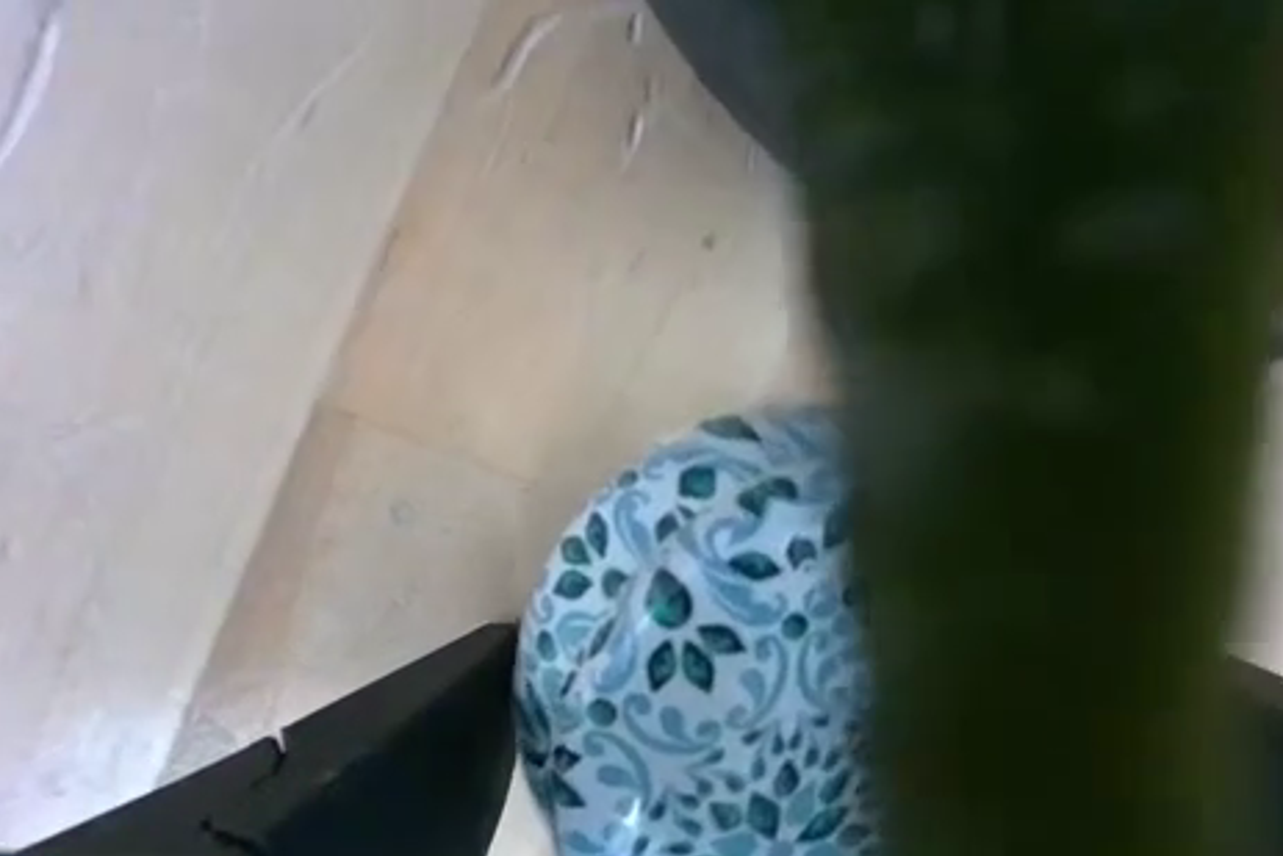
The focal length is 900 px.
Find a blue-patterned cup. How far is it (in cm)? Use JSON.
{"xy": [691, 674], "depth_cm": 8.0}
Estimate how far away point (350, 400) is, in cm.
8.5
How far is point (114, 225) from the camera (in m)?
0.074
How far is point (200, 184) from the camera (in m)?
0.075
